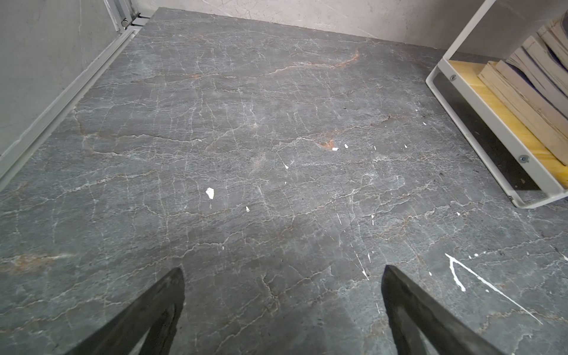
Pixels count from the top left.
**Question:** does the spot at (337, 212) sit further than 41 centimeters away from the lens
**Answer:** no

